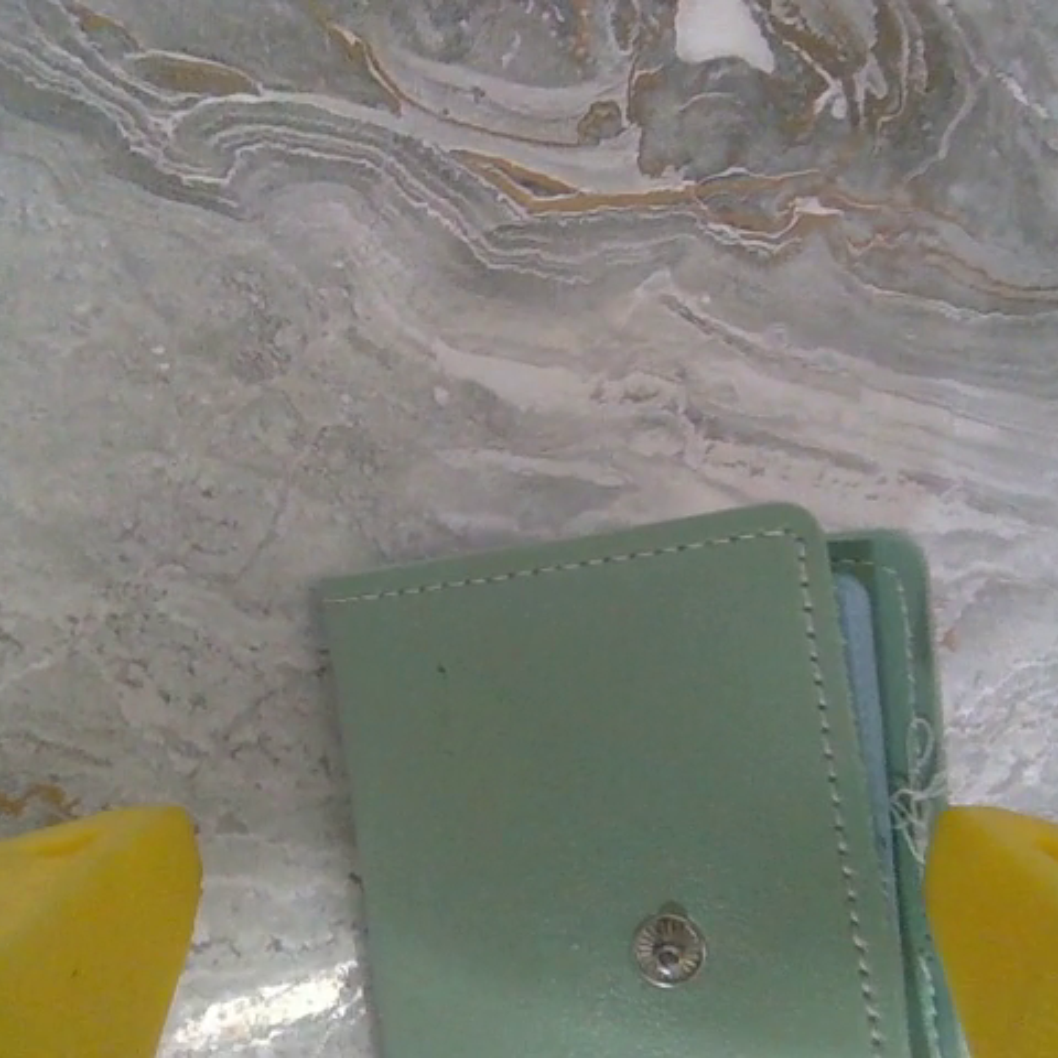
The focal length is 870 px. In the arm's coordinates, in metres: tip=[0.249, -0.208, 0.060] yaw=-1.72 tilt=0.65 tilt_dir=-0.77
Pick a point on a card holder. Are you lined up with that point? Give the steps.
Card holder: pixel (605, 748)
Spot straight below the gripper: (503, 816)
Gap right in the image ≈ 0.011 m
Gap up in the image ≈ 0.010 m
Image right, in the arm's axes = (cos(yaw), sin(yaw)) = (cos(-1.72), sin(-1.72)) = (-0.149, -0.989)
Image up, in the arm's axes = (-sin(yaw), cos(yaw)) = (0.989, -0.149)
Move = gap right · image right + gap up · image up = 0.011 · (-0.149, -0.989) + 0.010 · (0.989, -0.149) = (0.008, -0.012) m
Target = tip + move = (0.249, -0.208) + (0.008, -0.012) = (0.257, -0.220) m
Distance to move = √(0.008² + (-0.012)²) = 0.014 m
Lined up (within 0.02 m)? 0.014 < 0.02, so yes
